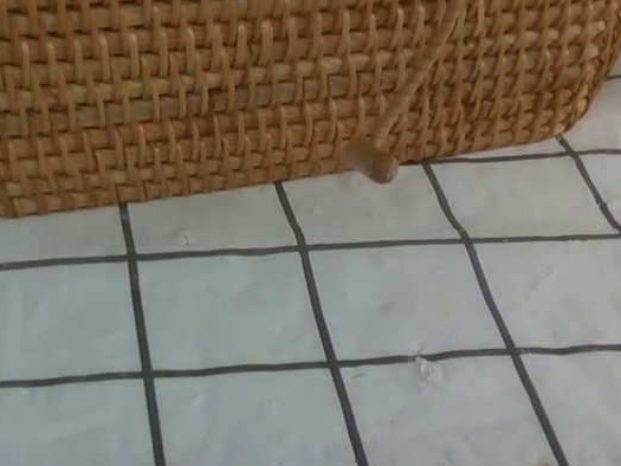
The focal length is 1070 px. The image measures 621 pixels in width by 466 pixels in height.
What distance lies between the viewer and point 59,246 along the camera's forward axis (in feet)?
0.947

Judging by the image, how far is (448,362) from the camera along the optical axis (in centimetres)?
28.0

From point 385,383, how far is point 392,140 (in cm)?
8.7

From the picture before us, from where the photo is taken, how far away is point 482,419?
26.8cm

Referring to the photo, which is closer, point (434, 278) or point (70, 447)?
point (70, 447)

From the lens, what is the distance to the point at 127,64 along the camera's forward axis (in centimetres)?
27.4

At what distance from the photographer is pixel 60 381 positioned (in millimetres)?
254

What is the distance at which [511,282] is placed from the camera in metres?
0.307

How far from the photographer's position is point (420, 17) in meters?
0.299

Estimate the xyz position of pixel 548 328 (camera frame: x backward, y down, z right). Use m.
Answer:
(-0.296, 0.026, 0.063)

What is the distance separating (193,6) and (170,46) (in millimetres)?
12

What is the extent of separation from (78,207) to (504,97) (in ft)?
0.434

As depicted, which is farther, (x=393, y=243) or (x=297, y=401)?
(x=393, y=243)

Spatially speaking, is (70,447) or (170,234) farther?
(170,234)

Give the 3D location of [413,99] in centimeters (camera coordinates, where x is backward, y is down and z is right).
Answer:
(-32.1, -3.8, 2.9)

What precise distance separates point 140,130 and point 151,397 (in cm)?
7.5

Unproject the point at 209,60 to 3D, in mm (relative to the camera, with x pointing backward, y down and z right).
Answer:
(-283, -45, -26)

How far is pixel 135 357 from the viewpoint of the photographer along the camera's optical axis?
0.867 ft

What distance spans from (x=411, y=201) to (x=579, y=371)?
2.82 inches

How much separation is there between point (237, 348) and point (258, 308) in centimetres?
1.6

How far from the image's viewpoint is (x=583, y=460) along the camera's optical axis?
26.4 centimetres
